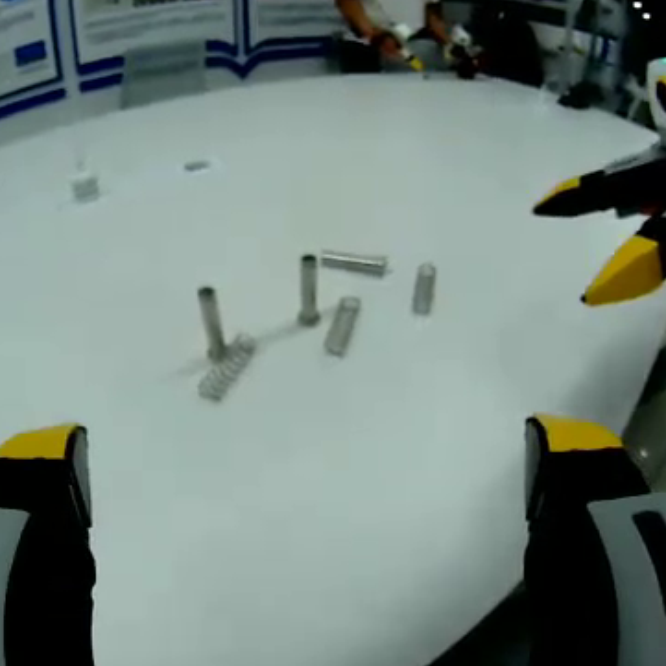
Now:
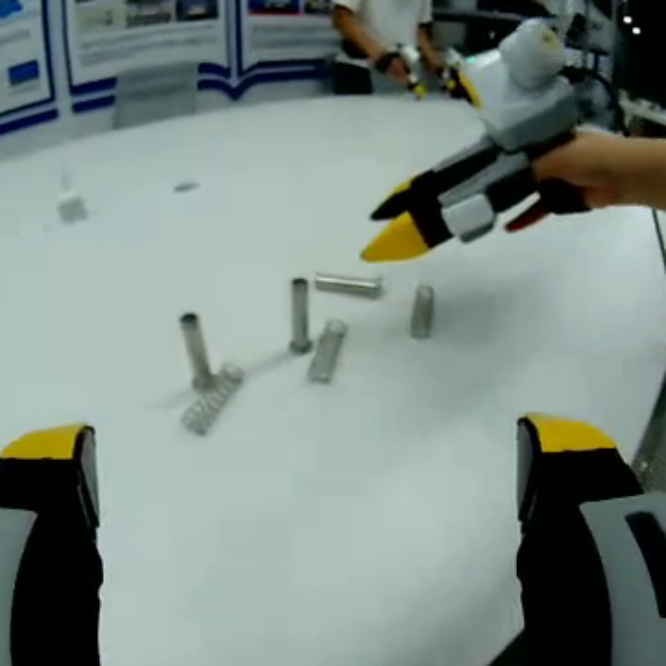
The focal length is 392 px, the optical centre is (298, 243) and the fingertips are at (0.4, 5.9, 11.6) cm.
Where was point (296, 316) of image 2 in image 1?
[305, 290]
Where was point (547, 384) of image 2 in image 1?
[544, 362]
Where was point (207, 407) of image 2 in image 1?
[222, 376]
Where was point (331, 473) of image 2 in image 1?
[339, 439]
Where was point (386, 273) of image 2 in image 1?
[391, 253]
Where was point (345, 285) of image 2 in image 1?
[352, 262]
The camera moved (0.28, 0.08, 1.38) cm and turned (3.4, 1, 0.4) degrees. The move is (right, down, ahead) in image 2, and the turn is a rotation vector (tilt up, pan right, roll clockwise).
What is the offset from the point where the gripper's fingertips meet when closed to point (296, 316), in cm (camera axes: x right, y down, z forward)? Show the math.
Match in image 1: (305, 290)
Lens distortion: small
With the camera's turn undone = (305, 290) rotated by (-3.4, -1, -0.4) degrees = (299, 314)
Disparity in x = 299 - 296 = 3 px, too small to triangulate
Depth ≈ 25.8 cm
Right of the camera = (x - centre x) · depth / focal length = (296 - 298) · 25.8 / 392 = -0.1 cm
Down from the camera = (y - centre y) · depth / focal length = (316 - 243) · 25.8 / 392 = 4.8 cm
From the fingertips = (right, down, depth) - fingertips = (-0.1, 4.8, 25.8) - (0.4, 5.9, 11.6) = (-0.5, -1.1, 14.2) cm
Would closing now pinch that exact spot? no
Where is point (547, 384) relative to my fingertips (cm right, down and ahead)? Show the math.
Match in image 1: (544, 362)
Lens distortion: too large to triangulate
Depth ≈ 22.7 cm
Right of the camera ≈ 17.8 cm
Down from the camera ≈ 10.1 cm
From the fingertips = (right, down, depth) - fingertips = (17.8, 10.1, 22.7) - (0.4, 5.9, 11.6) = (17.4, 4.2, 11.1) cm
Would closing now pinch that exact spot? no
